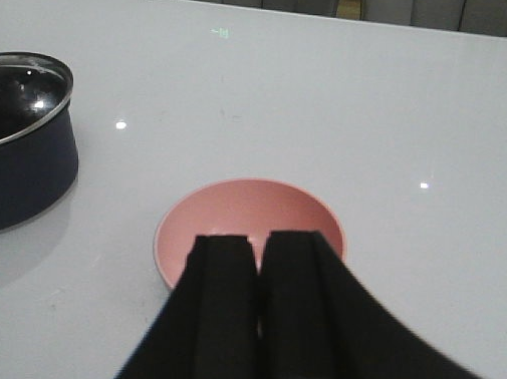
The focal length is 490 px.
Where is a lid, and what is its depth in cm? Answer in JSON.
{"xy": [23, 91], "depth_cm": 45.5}
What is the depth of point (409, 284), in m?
0.388
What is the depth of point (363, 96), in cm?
64.8
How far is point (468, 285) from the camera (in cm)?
38.8
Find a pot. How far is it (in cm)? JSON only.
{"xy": [3, 154], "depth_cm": 39.6}
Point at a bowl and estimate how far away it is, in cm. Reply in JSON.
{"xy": [251, 208], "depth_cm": 41.2}
